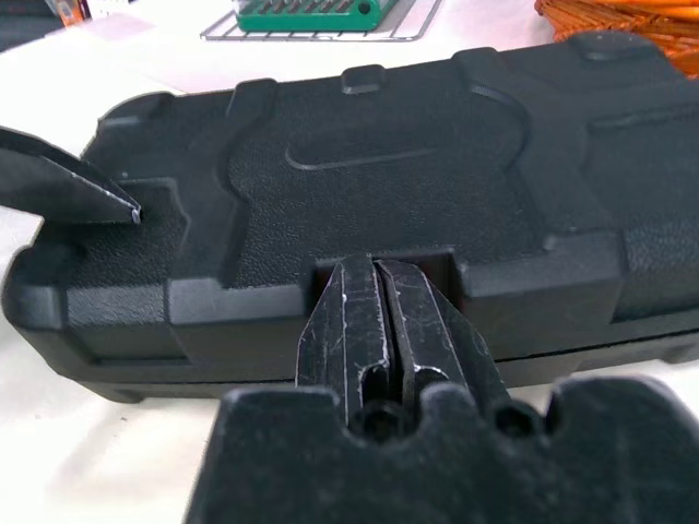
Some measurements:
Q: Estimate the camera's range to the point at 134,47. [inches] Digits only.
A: 16.5
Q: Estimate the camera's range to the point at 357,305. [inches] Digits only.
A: 3.2
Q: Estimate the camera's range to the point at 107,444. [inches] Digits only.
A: 5.9
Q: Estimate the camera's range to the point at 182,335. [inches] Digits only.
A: 4.6
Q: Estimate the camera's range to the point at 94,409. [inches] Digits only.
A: 6.4
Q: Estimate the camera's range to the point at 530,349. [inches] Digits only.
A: 4.9
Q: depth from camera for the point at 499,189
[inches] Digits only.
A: 4.9
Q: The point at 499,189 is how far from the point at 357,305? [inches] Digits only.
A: 2.6
